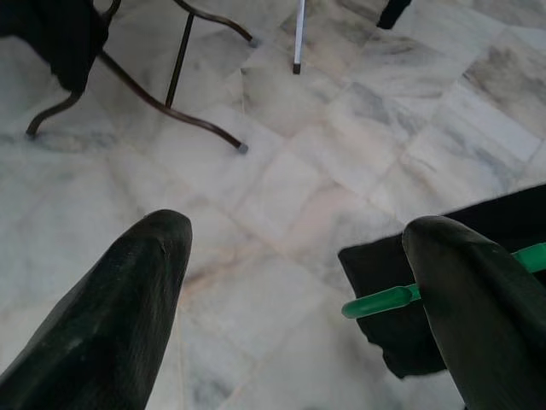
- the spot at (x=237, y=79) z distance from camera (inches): 40
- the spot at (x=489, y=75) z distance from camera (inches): 41
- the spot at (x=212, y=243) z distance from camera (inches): 30
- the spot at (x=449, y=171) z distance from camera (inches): 35
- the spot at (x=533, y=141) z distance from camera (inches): 37
